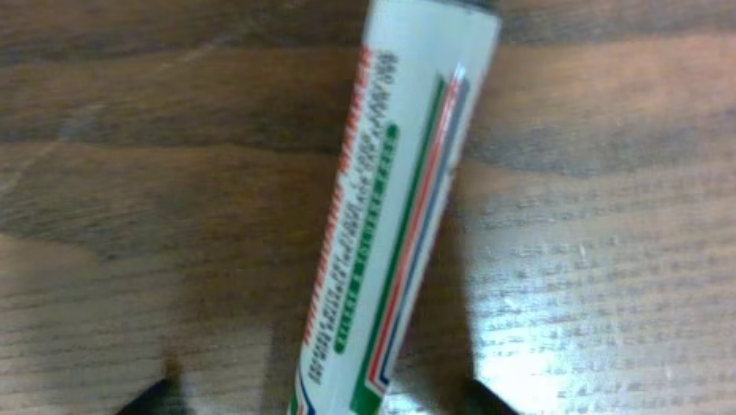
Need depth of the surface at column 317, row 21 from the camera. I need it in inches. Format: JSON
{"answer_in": 3.1}
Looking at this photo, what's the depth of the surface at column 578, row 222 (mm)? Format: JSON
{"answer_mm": 92}
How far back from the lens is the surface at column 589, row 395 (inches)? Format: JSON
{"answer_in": 4.1}
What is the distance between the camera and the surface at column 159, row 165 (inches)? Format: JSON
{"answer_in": 3.2}
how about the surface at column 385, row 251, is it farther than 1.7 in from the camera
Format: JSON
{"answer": true}
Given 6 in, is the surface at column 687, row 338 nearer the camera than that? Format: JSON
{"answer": true}
